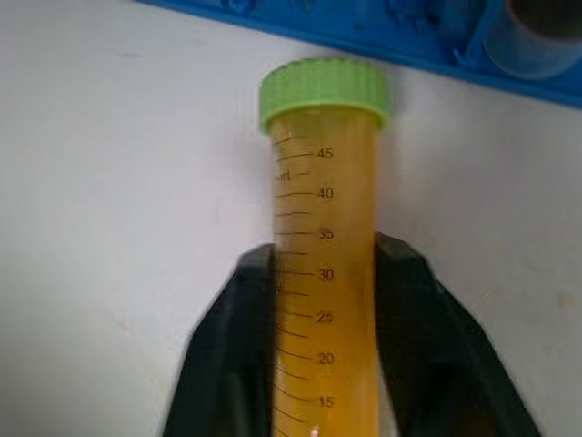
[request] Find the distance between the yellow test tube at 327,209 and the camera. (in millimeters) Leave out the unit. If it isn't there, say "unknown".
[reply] 87
